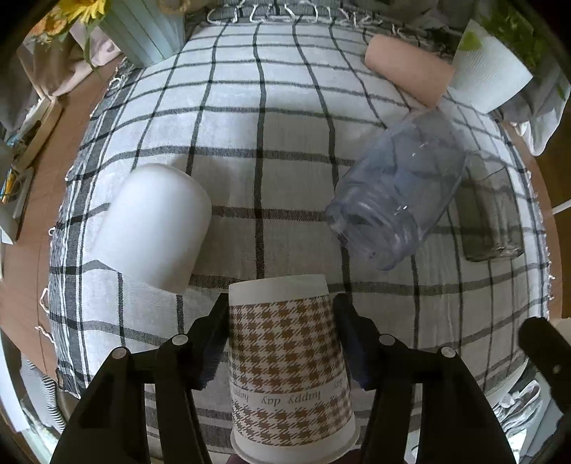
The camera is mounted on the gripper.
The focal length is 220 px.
<question>If you stretched a string from the houndstooth paper cup at (289, 371) straight to pixel (241, 57), how long would it be? No need to be exact.</question>
<answer>approx. 0.32 metres</answer>
<question>Depth reading at pixel (331, 323)? No need to be exact.</question>
<answer>approx. 0.09 metres</answer>
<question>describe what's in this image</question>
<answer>A black gripper is around a brown and white patterned cup over a table with a white and dark checked cloth, with other white, clear and brown cups lying around and some flowers at the top left.</answer>
<question>the depth at pixel (256, 240)? No need to be exact.</question>
<answer>approx. 0.15 metres</answer>
<question>Please report the distance between the lens and the houndstooth paper cup at (289, 371). No need to be exact.</question>
<answer>approx. 0.08 metres</answer>
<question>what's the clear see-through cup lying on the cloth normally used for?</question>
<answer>holding drinks</answer>
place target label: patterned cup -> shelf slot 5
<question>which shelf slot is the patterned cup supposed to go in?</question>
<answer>slot 5</answer>
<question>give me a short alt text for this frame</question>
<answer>Robot gripper at a patterned cup on a checked tablecloth with other cups scattered around.</answer>
